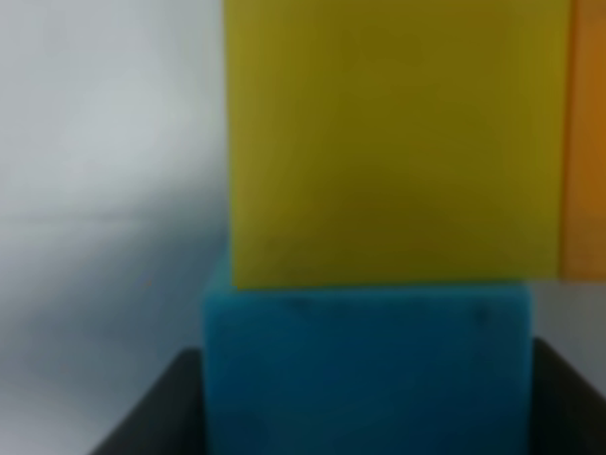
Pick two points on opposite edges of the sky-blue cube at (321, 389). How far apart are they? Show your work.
True size ≈ 3.9 cm
Opposite edges: (205, 389), (530, 389)
Size in the image = 530 - 205 = 325 px
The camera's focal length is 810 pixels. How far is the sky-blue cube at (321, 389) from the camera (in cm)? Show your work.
Distance = focal length × true size / size in the image = 810 × 3.9 / 325 = 9.7 cm
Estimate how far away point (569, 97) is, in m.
0.099
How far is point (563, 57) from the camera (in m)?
0.098
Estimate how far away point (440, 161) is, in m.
0.096
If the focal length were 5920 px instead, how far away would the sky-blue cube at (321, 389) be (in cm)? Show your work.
Distance = focal length × true size / size in the image = 5920 × 3.9 / 325 = 71.0 cm
